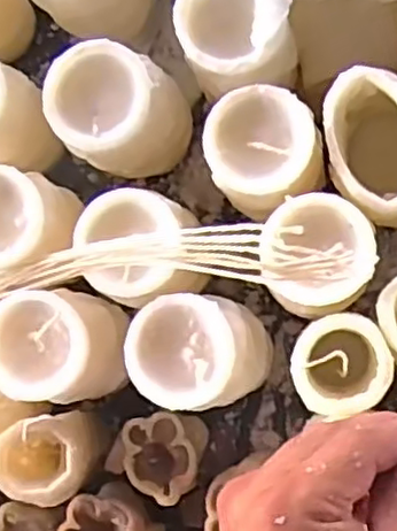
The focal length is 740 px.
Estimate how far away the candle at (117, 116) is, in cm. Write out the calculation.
Edge pixels: (42, 108), (190, 108)
True size ≈ 8.6 cm
Size in the image = 190 - 42 = 148 px
Depth = focal length × true size / size in the image = 740 × 8.6 / 148 = 43.0 cm
